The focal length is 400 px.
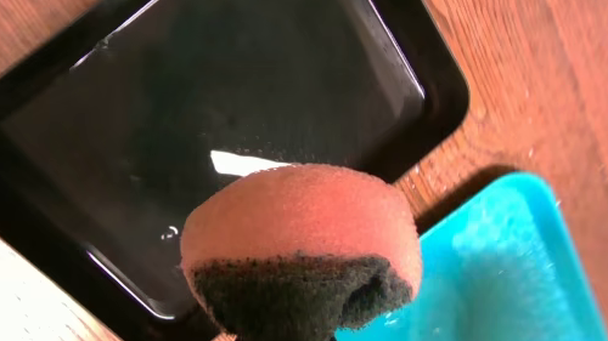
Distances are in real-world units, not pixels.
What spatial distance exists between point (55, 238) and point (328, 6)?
230 millimetres

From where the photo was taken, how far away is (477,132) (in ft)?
1.069

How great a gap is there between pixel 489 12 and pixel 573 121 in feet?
0.424

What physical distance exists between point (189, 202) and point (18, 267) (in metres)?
0.114

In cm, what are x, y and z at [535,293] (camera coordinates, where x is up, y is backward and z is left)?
(-11.6, -37.6, -21.8)

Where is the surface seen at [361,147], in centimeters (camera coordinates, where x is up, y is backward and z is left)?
(1.7, -29.2, -4.2)

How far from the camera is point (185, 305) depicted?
0.893 ft

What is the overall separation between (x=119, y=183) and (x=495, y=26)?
29.7 cm

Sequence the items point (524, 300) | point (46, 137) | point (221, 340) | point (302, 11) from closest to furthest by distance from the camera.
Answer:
point (46, 137), point (302, 11), point (221, 340), point (524, 300)

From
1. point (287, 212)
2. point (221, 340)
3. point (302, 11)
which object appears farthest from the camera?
point (221, 340)

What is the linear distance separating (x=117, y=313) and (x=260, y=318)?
216mm

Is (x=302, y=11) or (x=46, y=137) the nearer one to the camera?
(x=46, y=137)

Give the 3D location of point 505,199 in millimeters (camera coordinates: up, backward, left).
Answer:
(-25, -343, -171)

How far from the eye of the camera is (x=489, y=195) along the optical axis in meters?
0.335

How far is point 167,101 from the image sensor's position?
9.69 inches

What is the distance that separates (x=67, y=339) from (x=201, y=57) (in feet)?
0.686

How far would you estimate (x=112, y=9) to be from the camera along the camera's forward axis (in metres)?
0.211

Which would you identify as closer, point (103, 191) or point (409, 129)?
point (103, 191)

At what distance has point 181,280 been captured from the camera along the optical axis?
0.881ft

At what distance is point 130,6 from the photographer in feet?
0.739

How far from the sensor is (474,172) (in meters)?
0.333

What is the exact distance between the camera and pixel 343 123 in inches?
11.21

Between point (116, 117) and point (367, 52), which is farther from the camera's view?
point (367, 52)
